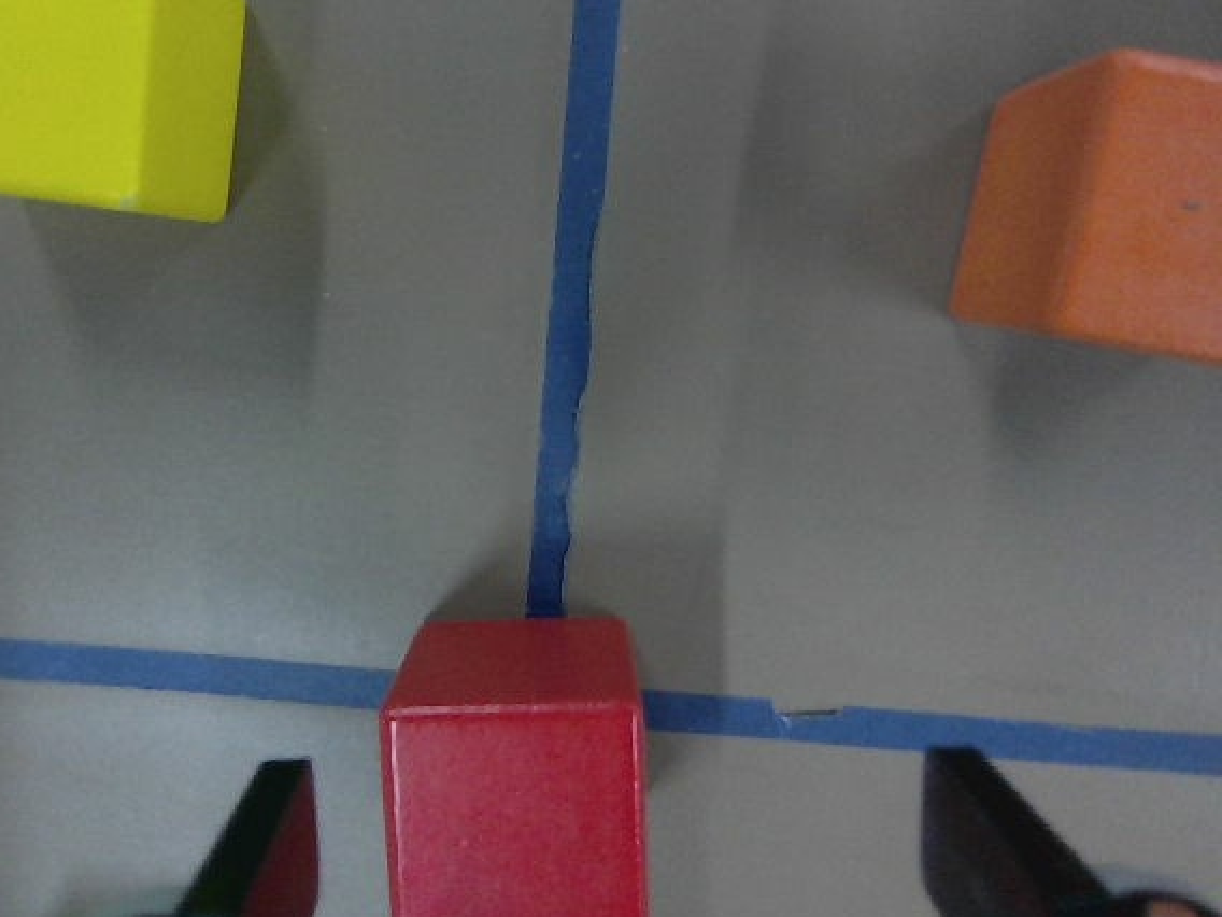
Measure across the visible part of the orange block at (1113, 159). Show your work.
Actual size ≈ 4.8 cm
Edge pixels: (1084, 340), (1132, 51)
Size in the image = √((1132 - 1084)² + (340 - 51)²) = 293 px
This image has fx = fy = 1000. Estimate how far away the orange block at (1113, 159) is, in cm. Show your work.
Depth = focal length · actual size / size in the image = 1000 · 4.8 / 293 = 16.4 cm
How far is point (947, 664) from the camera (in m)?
0.228
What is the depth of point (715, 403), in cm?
22.2
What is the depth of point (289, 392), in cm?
22.5
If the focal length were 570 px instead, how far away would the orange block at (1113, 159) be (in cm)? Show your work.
Depth = focal length · actual size / size in the image = 570 · 4.8 / 293 = 9.3 cm
